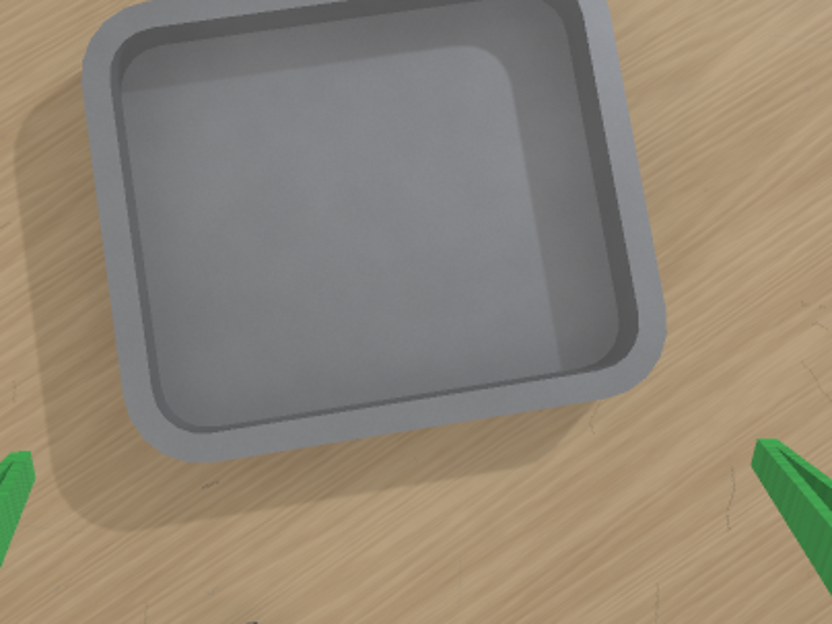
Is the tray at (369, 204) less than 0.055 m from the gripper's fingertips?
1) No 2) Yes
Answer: 1)
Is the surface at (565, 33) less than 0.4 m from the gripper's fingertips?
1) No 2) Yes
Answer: 2)
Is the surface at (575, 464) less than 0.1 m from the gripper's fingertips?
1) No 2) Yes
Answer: 1)
